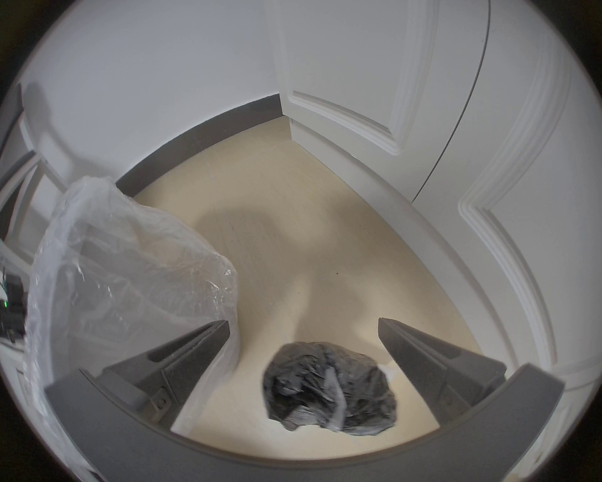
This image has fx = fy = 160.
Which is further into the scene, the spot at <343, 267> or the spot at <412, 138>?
The spot at <343, 267>
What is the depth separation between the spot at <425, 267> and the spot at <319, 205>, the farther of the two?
About 8.0 cm
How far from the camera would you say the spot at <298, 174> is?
About 37.7 cm
